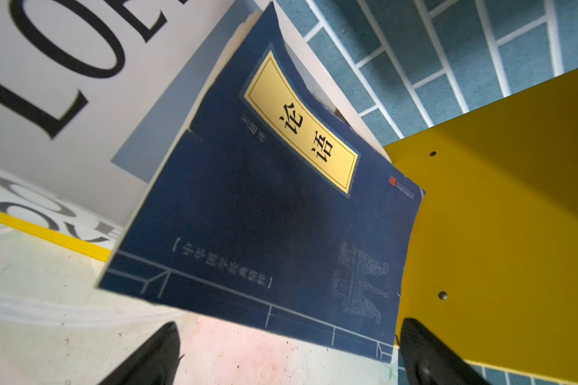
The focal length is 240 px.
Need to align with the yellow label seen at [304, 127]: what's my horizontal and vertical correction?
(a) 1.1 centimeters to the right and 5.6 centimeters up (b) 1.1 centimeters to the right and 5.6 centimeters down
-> (a)
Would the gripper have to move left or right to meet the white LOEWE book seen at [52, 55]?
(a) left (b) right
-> (a)
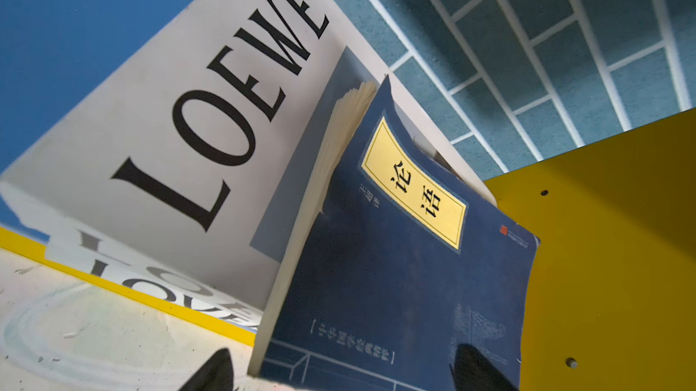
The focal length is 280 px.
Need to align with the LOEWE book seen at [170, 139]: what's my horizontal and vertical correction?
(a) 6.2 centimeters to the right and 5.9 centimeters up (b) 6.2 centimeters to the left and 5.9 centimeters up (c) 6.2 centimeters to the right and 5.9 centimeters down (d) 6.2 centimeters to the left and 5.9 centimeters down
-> (b)
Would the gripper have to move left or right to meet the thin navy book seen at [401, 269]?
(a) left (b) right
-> (b)
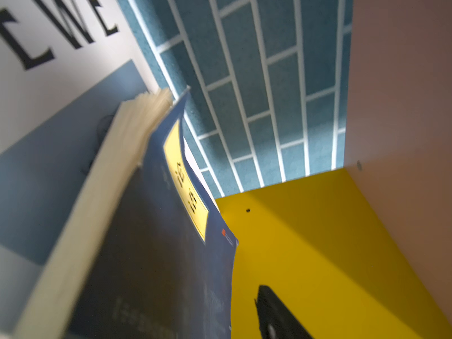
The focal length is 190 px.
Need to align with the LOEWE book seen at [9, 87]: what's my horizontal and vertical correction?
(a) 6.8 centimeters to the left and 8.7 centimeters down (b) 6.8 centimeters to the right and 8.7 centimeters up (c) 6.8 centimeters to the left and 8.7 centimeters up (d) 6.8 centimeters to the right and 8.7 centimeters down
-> (c)
